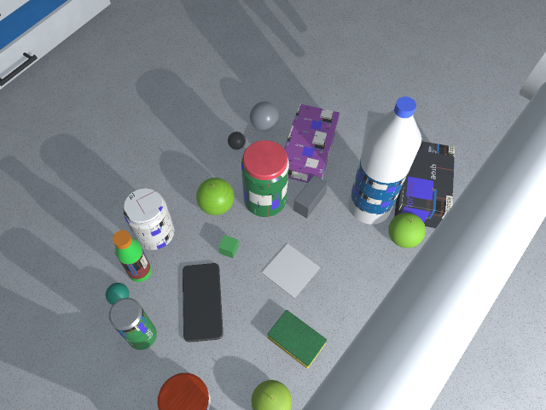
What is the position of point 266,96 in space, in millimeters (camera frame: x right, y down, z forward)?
(-16, -258, 1189)

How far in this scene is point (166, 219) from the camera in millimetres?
930

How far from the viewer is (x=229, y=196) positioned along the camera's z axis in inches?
38.82

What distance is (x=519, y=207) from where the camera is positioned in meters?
0.40

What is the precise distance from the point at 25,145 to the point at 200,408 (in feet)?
2.34

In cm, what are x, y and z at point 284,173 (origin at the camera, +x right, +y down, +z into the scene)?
(2.1, -5.7, 92.0)

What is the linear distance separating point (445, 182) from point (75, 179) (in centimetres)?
77.2

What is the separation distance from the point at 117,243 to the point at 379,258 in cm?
49.6

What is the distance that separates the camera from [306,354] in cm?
86.4

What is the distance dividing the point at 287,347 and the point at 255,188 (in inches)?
11.44

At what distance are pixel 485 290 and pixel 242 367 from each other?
0.59m

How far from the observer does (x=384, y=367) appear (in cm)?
32.4

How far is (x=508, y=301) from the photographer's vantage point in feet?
3.10

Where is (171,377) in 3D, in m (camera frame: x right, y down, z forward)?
(-0.171, 0.290, 0.833)

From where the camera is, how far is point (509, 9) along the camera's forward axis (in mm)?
1349

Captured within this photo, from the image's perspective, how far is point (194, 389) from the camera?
2.693 ft

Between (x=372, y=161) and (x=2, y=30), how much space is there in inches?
41.30

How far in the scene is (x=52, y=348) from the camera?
885 millimetres
